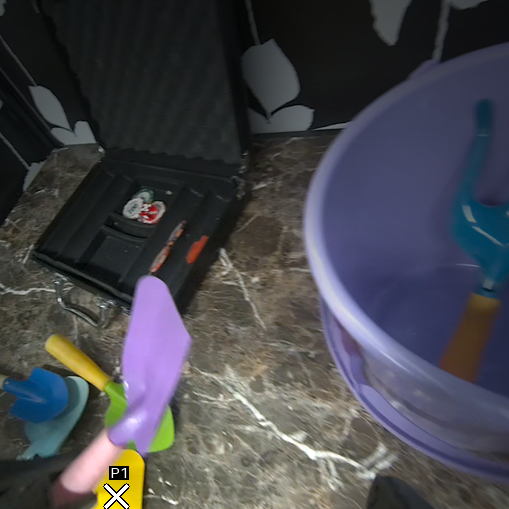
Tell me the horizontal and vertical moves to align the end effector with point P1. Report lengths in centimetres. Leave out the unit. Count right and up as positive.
-8.9, -22.6
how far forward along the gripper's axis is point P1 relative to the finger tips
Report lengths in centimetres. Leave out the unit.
15.4
